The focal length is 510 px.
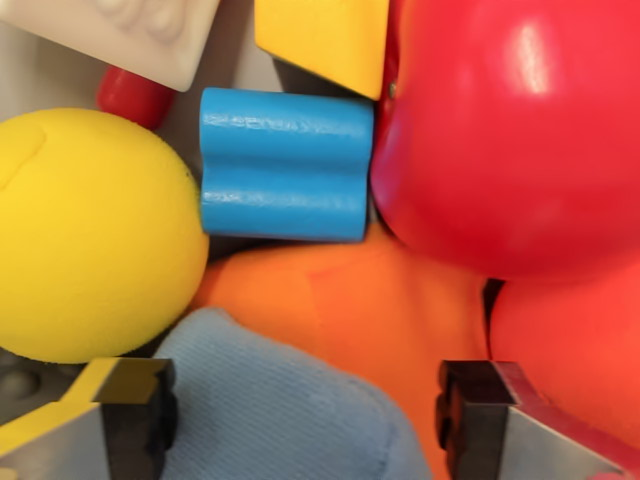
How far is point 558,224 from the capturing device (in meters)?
0.092

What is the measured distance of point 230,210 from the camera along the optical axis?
0.125 meters

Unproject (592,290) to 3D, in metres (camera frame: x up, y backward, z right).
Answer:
(-0.011, -0.117, 0.061)

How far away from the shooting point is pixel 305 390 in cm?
8.8

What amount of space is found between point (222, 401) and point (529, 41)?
8.3cm

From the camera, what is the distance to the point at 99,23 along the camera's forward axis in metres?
0.094

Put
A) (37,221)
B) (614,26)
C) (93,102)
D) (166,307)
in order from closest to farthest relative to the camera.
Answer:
(614,26) → (37,221) → (166,307) → (93,102)

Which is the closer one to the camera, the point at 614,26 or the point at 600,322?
the point at 614,26

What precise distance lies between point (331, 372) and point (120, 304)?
0.053m

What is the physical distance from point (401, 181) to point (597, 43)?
0.131 feet

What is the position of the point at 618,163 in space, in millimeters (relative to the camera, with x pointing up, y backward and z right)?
(13, -84, 48)

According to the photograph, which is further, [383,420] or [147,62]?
[147,62]

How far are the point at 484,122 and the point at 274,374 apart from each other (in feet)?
0.190

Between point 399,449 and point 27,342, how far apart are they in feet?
0.276

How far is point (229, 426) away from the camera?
0.095 metres

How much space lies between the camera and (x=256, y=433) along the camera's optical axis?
0.298ft

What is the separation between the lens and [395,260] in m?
0.126

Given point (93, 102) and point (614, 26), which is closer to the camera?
point (614, 26)

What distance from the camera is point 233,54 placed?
0.145 m

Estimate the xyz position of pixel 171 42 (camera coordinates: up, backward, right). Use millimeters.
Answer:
(44, -113, -35)

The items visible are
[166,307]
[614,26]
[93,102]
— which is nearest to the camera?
[614,26]

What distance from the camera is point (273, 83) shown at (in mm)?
148
